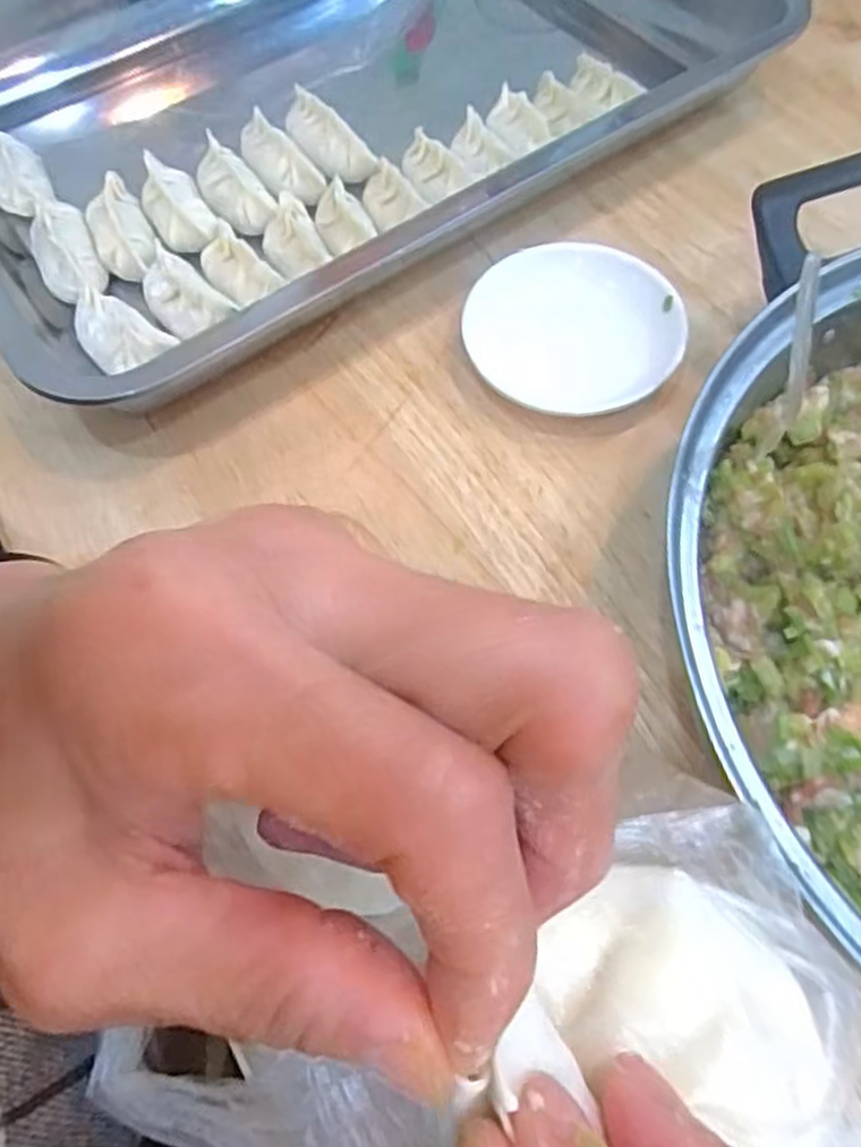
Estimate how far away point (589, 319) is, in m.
0.315
